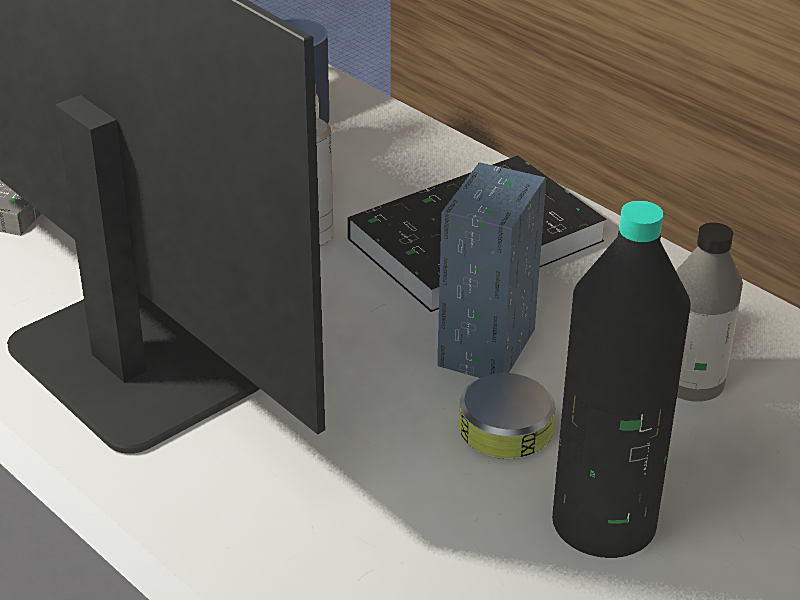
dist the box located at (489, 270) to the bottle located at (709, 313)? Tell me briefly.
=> Straight line: 0.6 ft.
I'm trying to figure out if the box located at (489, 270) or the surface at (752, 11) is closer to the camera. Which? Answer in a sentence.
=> The closer one is the box located at (489, 270).
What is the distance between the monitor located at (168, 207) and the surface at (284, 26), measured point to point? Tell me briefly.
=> Estimated: 0.9 ft.
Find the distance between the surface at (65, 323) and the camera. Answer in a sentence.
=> I'd say 4.8 ft.
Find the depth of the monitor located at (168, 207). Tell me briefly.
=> Roughly 4.1 ft from the viewpoint.
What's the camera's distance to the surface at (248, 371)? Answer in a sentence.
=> The depth is 4.1 ft.
